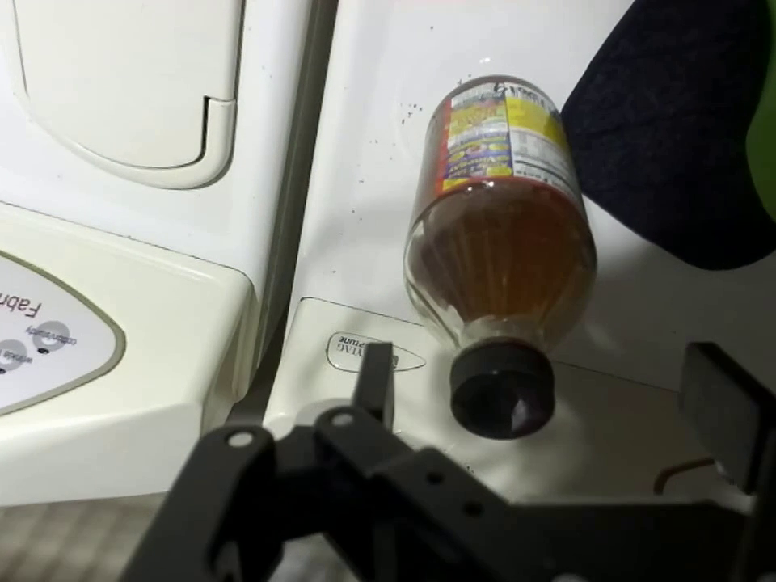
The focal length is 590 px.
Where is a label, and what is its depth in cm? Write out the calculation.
Location: (503, 138)
Edge pixels: (441, 136), (568, 145)
Size in pixels = sqrt((568 - 441)^2 + (145 - 136)^2) = 127 px
Physical size: about 5.4 cm
Distance from the camera = focal length * physical size / size in pixels = 590 * 5.4 / 127 = 25.1 cm
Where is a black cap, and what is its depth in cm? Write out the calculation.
Location: (503, 397)
Edge pixels: (451, 390), (554, 390)
Size in pixels = 554 - 451 = 103 px
Physical size: about 3.0 cm
Distance from the camera = focal length * physical size / size in pixels = 590 * 3.0 / 103 = 17.2 cm
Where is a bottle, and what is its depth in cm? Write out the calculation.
Location: (500, 249)
Edge pixels: (407, 240), (594, 275)
Size in pixels = sqrt((594 - 407)^2 + (275 - 240)^2) = 190 px
Physical size: about 7.1 cm
Distance from the camera = focal length * physical size / size in pixels = 590 * 7.1 / 190 = 22.0 cm
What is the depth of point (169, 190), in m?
0.36
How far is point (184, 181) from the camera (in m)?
0.35
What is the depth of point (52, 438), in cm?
33.2
